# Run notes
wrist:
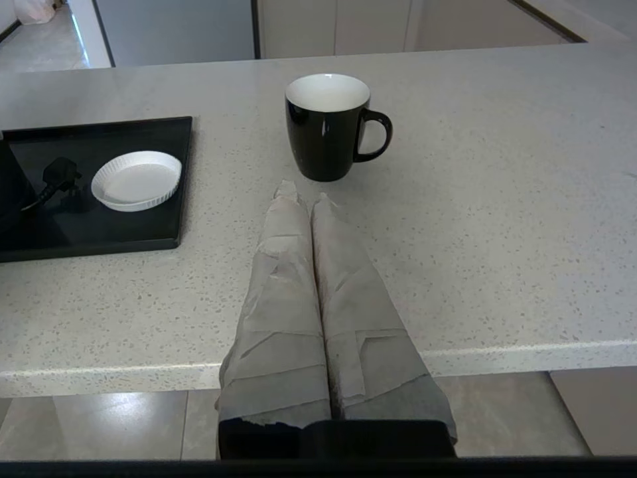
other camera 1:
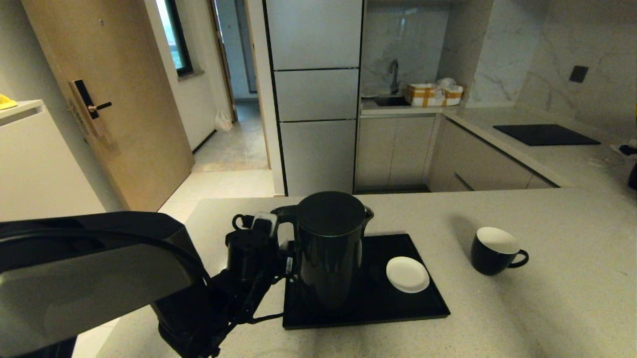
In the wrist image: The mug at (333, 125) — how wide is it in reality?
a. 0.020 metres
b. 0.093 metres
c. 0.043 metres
b.
